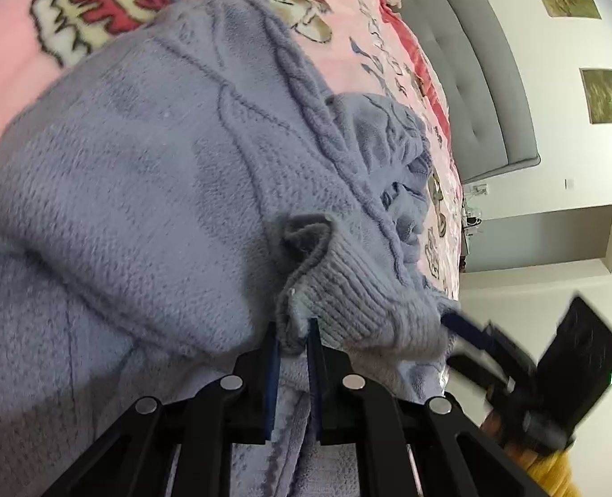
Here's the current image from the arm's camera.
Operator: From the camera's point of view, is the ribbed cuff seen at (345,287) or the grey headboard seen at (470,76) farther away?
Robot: The grey headboard.
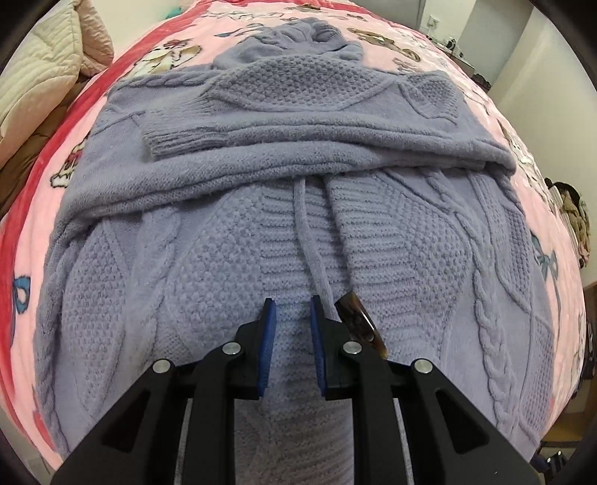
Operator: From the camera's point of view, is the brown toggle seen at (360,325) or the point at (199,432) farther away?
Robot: The brown toggle seen at (360,325).
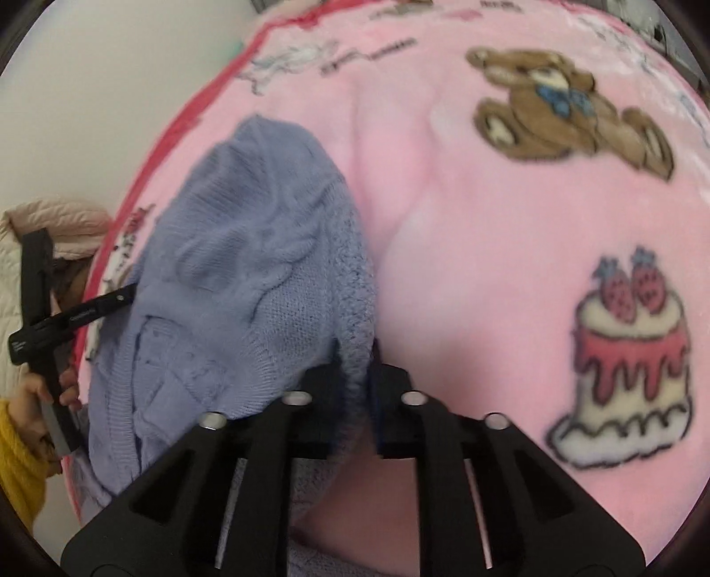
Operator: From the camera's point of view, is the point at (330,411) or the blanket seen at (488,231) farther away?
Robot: The blanket seen at (488,231).
